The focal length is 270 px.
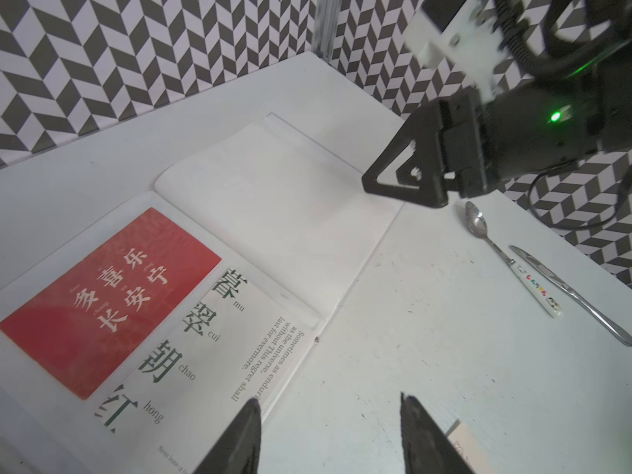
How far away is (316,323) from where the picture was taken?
27.2cm

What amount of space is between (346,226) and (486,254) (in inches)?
8.04

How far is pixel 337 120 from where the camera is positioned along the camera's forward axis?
458 mm

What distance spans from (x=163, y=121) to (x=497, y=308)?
0.502 metres

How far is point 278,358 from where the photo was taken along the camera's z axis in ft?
0.812

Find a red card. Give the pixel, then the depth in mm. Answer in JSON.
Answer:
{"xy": [109, 300], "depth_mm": 237}

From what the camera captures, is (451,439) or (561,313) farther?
(561,313)

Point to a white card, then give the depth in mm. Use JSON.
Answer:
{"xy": [203, 348], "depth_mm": 235}

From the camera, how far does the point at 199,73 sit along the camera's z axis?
1.380ft

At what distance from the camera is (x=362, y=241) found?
0.336m

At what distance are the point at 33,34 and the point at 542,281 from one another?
0.671 meters

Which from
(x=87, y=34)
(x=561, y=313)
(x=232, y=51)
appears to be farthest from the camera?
(x=232, y=51)

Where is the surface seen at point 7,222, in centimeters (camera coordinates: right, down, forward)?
(-31.3, -1.4, 25.4)

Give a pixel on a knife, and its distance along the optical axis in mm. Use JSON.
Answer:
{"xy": [568, 292], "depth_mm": 374}

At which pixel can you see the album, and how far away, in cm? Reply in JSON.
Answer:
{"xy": [286, 196], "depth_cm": 34.3}

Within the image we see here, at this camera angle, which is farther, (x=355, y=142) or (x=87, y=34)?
(x=355, y=142)

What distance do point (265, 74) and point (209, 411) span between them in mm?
493

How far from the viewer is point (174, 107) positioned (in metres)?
0.390

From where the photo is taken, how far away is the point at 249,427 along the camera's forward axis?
74mm

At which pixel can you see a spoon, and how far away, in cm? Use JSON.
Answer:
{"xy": [512, 266], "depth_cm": 37.5}

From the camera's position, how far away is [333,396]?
245 millimetres

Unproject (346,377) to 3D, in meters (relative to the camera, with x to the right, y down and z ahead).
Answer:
(0.029, 0.127, 0.256)
